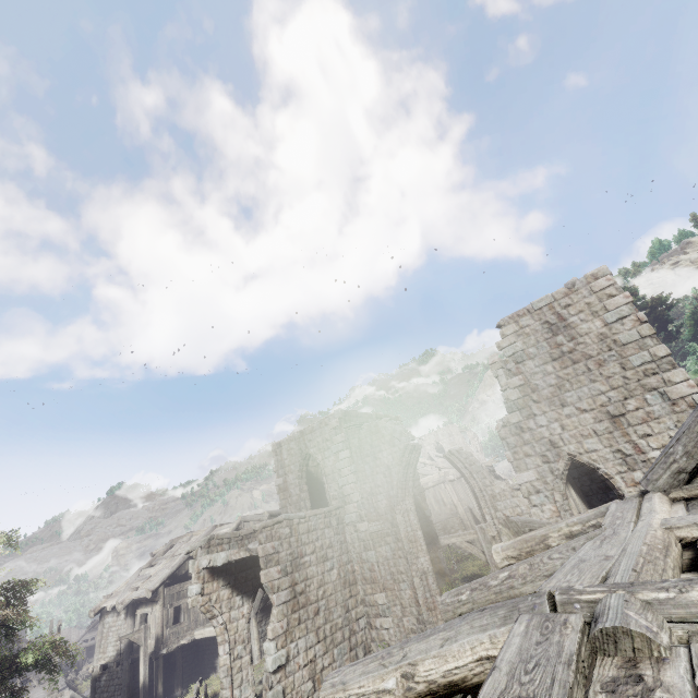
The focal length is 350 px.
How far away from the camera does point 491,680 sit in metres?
1.69

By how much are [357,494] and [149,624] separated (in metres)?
15.3

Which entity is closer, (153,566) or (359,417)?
(359,417)

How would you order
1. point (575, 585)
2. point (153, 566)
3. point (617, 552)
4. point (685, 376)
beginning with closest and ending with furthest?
point (575, 585) < point (617, 552) < point (685, 376) < point (153, 566)

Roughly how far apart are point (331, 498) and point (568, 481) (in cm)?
1068

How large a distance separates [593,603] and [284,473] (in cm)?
1992

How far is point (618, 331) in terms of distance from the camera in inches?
474

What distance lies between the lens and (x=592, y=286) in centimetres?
1275

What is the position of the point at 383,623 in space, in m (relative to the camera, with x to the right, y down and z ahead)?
(1.45, 11.54, 14.68)

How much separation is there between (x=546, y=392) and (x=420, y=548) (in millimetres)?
8391

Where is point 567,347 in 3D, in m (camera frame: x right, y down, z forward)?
(8.09, -0.06, 12.91)

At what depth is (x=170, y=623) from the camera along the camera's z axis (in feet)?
67.5

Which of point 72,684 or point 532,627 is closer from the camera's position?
point 532,627

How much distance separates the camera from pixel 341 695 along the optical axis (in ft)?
10.4

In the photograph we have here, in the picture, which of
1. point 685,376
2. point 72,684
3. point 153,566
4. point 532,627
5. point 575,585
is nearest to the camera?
point 532,627

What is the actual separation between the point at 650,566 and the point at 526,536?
4358 mm

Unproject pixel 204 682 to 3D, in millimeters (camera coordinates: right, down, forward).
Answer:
(-9316, 21480, 22500)

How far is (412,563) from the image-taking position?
48.3 ft

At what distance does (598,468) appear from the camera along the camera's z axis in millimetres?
11594

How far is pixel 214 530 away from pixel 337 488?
13.7 metres

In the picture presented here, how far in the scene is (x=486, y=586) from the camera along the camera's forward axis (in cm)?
462

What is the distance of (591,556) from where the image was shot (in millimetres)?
3084

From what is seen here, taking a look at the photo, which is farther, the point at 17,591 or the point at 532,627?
the point at 17,591
